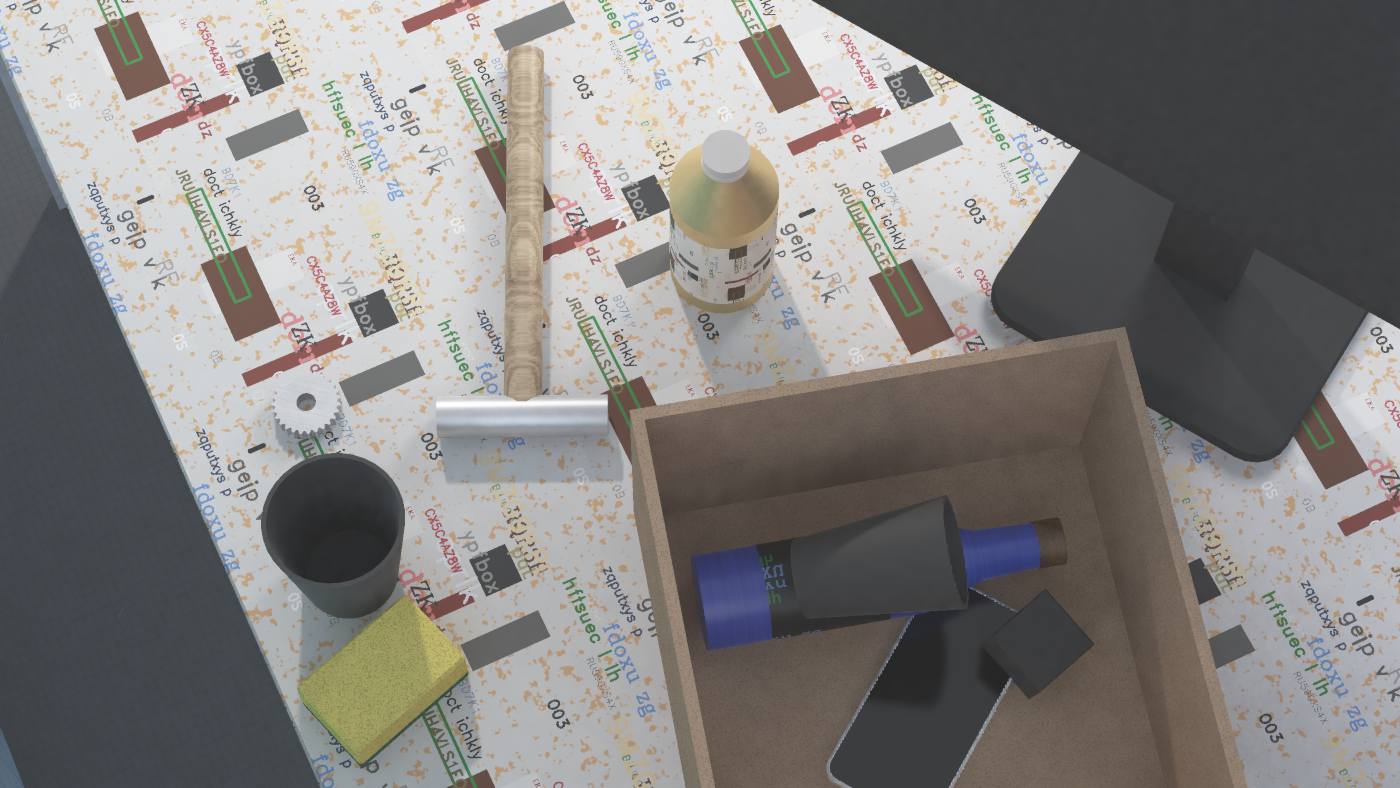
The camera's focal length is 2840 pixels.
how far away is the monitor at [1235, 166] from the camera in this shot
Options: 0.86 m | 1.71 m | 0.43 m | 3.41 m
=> 1.71 m
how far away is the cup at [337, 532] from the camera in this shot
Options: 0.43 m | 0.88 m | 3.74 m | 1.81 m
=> 1.81 m
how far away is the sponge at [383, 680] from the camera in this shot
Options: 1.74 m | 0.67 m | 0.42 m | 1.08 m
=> 1.74 m
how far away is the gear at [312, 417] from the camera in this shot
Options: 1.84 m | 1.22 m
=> 1.84 m
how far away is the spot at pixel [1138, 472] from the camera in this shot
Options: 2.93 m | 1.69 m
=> 1.69 m
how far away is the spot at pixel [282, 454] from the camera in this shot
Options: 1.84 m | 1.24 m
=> 1.84 m
